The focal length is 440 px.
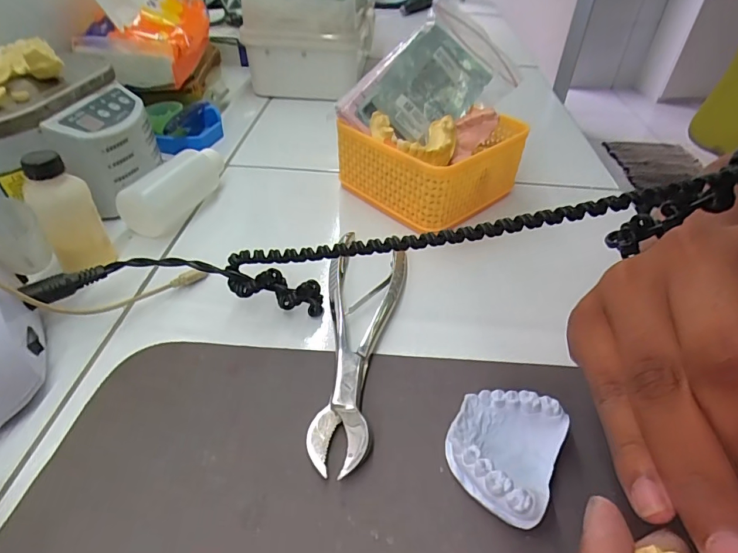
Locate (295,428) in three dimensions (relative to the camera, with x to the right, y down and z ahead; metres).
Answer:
(-0.039, 0.080, 0.234)

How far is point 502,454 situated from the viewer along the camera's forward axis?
8.89 inches

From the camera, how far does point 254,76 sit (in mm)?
583

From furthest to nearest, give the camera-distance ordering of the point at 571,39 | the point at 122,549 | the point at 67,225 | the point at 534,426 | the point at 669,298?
1. the point at 571,39
2. the point at 67,225
3. the point at 534,426
4. the point at 122,549
5. the point at 669,298

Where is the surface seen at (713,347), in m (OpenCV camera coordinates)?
(0.093, 0.019, 0.120)

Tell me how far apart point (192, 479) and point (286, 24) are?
1.661ft

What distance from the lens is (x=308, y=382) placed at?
0.259 metres

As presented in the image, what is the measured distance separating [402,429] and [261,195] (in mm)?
335

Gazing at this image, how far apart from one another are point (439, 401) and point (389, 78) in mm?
283

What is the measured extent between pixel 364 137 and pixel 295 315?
164 millimetres

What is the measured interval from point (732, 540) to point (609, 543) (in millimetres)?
30

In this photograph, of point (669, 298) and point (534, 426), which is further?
point (534, 426)

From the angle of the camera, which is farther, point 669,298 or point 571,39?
point 571,39

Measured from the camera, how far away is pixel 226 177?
0.466 metres

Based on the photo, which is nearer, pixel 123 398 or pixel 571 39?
pixel 123 398

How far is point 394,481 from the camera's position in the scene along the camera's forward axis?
21.7 cm

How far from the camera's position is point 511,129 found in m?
0.410

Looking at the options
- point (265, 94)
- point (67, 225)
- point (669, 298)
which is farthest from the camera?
point (265, 94)

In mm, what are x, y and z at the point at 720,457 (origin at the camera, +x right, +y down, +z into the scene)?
(92, 47, 117)

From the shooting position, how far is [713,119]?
138.2cm

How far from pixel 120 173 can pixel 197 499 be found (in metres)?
0.270

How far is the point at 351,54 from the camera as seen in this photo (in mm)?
564

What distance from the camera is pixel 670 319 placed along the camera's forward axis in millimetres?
139
